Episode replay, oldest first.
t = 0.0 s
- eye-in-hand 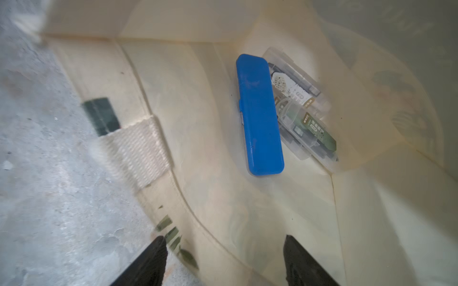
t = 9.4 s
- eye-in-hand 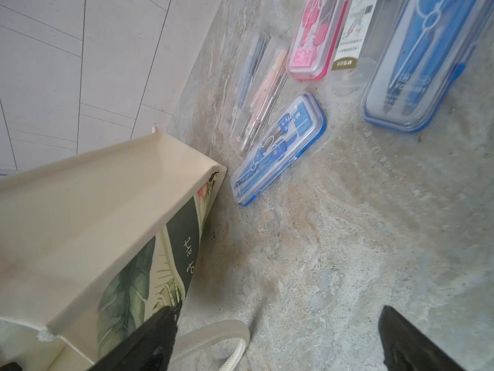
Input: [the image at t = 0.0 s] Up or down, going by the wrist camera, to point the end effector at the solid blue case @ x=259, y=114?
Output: The gripper should go up.
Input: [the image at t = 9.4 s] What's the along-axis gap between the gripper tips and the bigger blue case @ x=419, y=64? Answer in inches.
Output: Something like 3.8 inches.
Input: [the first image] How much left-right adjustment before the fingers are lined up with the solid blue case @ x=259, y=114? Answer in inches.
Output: Best guess: 1.8 inches to the right.
